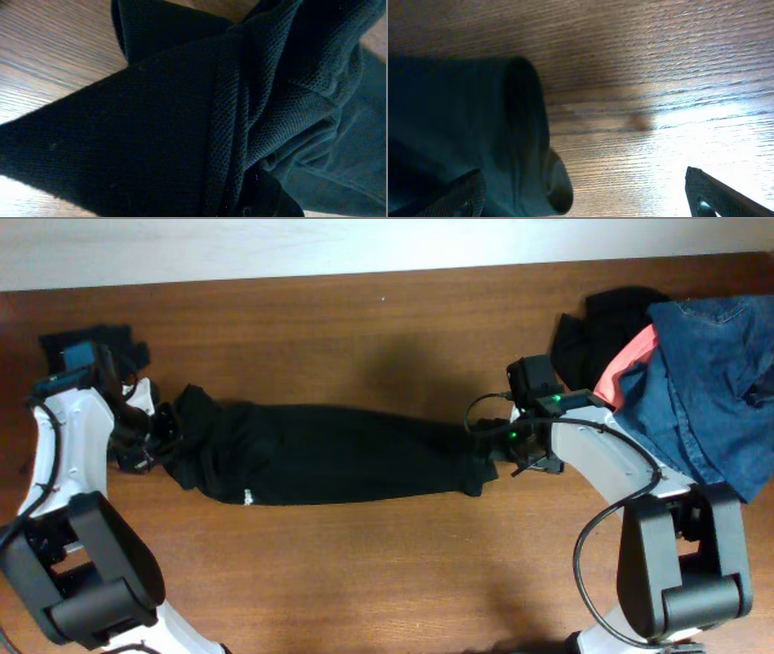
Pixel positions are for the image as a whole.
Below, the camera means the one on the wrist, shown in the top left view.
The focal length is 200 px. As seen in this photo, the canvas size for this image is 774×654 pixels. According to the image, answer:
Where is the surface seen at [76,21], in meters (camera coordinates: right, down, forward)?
(-0.079, -0.059, 0.130)

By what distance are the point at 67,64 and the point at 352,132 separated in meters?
0.282

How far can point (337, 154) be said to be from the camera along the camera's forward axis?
22.1cm

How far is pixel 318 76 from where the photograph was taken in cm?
10.1

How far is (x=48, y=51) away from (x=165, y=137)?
12.0cm

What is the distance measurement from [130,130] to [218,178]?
0.035 metres

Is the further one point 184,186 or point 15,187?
point 15,187

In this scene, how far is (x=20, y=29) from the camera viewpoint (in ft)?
0.410

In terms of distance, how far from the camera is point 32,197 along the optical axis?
17.5cm

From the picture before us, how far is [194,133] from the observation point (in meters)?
0.073

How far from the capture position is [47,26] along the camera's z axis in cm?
12.7

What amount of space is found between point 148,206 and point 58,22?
0.134 metres

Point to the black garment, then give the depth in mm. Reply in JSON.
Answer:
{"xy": [181, 108], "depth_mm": 76}

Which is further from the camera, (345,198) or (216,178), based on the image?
(345,198)

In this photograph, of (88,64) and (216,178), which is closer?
(216,178)

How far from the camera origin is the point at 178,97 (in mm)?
78

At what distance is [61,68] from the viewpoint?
139 mm

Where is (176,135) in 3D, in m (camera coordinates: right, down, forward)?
(-0.006, 0.010, 0.072)
